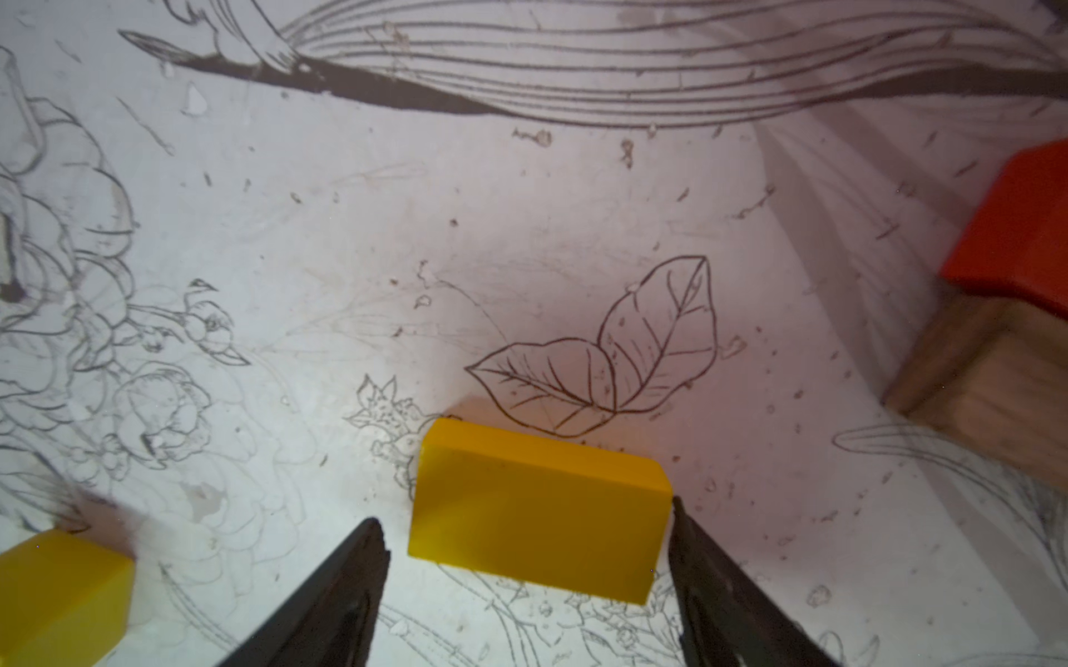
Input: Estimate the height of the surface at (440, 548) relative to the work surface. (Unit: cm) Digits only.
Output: 1.6
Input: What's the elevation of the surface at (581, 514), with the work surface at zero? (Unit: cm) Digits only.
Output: 1.6
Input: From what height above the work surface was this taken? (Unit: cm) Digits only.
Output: 9.8
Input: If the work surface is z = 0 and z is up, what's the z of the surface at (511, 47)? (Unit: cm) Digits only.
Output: 0.0
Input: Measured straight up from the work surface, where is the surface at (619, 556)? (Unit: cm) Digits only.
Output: 1.6
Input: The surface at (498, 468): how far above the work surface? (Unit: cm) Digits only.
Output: 1.5
